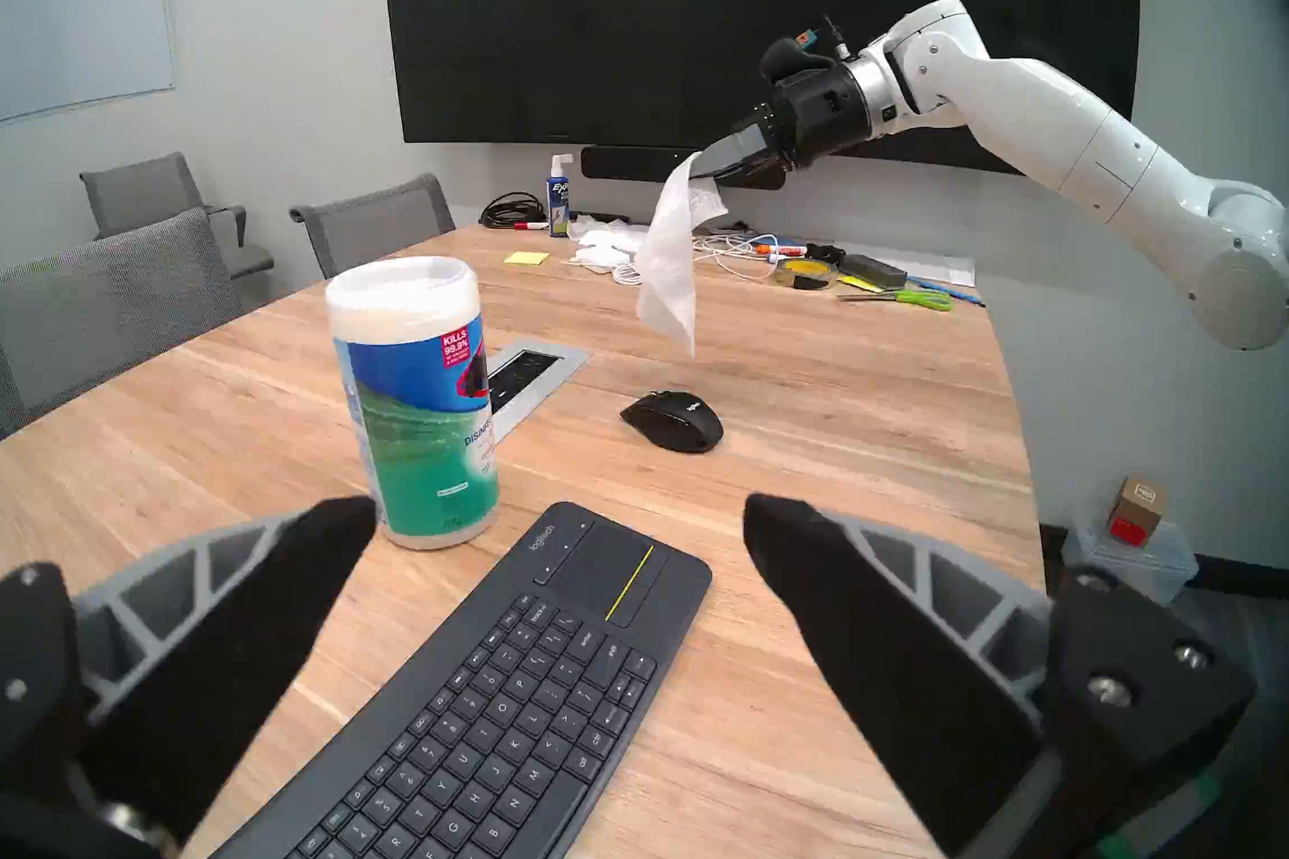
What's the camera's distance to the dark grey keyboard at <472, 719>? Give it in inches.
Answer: 11.5 in
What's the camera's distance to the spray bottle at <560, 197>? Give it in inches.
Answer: 50.5 in
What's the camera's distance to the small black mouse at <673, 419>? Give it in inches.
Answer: 21.1 in
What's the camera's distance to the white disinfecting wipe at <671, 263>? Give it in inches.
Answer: 19.3 in
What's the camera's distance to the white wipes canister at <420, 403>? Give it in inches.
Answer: 14.7 in
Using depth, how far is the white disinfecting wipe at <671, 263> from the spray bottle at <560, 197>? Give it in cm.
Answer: 85.3 cm
